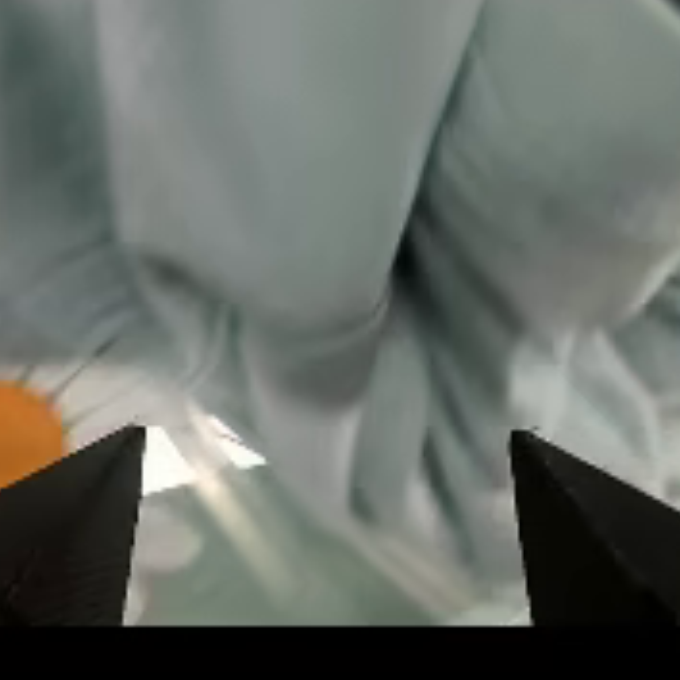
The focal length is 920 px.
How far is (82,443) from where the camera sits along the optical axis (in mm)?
192

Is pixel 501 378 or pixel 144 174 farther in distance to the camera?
pixel 501 378

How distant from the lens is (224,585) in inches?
9.12

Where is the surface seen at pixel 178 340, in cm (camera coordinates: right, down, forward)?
(-3.5, 0.0, 19.8)

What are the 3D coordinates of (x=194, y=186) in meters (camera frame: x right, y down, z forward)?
(-0.030, -0.031, 0.188)

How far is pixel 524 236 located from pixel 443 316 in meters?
0.032

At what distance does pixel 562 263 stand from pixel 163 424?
128 millimetres

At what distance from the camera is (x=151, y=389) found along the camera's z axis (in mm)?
198

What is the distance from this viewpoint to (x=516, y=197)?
9.71 inches

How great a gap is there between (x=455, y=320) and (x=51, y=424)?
11.2 cm

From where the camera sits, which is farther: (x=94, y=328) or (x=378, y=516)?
(x=378, y=516)

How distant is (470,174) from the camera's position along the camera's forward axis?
234 millimetres

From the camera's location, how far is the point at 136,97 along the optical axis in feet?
0.574

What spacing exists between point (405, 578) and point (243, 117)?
0.152 metres

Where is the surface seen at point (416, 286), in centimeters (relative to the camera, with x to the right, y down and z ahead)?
(2.0, -1.4, 23.8)

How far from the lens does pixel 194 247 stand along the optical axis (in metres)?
0.193

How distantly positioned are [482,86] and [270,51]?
6.2cm

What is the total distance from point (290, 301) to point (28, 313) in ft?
0.199

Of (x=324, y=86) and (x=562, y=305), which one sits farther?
(x=562, y=305)

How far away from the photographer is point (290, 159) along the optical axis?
0.656 feet

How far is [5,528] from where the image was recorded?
89mm
